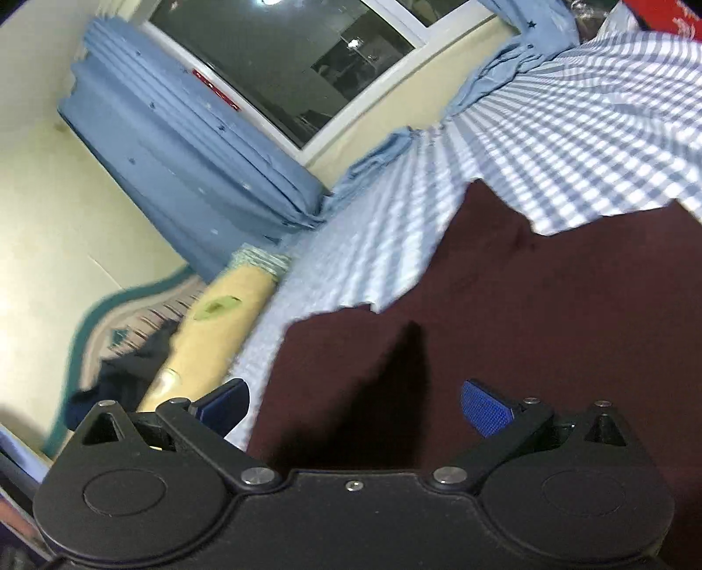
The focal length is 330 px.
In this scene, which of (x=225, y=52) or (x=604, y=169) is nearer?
(x=604, y=169)

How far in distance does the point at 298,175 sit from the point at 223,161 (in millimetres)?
364

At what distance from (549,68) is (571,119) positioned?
45.3cm

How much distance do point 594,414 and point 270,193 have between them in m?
1.476

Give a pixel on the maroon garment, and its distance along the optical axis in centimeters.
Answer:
[505,333], 21.4 centimeters

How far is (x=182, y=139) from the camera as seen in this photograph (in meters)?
1.325

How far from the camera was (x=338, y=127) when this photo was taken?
1.342m

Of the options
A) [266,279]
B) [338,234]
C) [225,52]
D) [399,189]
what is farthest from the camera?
[225,52]

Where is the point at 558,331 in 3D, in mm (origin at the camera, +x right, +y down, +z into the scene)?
(128, 18, 179)

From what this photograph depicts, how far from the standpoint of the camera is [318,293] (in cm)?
68.0

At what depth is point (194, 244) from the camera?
5.850 ft

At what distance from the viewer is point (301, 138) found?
4.898ft

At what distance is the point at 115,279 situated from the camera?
143.5 cm

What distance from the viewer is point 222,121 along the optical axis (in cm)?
121.1

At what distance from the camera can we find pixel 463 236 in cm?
27.4

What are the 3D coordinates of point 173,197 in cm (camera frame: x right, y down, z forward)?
(-104.2, -60.5, 160.0)

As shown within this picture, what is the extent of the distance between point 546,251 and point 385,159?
1149 mm
